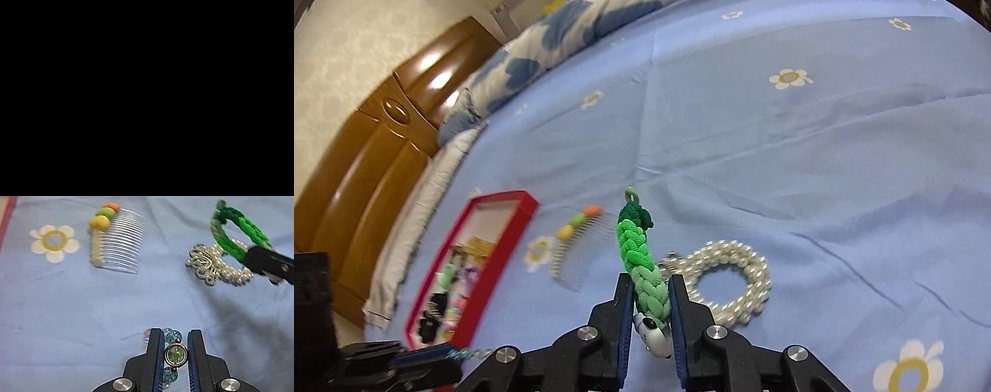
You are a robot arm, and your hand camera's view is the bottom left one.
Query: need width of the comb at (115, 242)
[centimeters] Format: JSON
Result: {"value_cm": 5.4}
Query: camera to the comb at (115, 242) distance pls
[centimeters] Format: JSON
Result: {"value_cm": 24.0}
